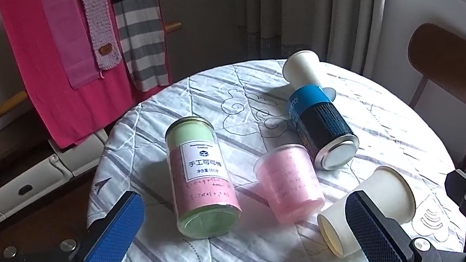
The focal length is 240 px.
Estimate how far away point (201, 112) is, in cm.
41.4
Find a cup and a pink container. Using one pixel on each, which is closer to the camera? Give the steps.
Cup: at (302, 68), depth ≈ 39.5 cm
Pink container: at (284, 172), depth ≈ 24.8 cm
Comparison: 24.8 < 39.5
Closer: pink container
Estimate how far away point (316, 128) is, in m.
0.30
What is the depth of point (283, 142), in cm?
35.2
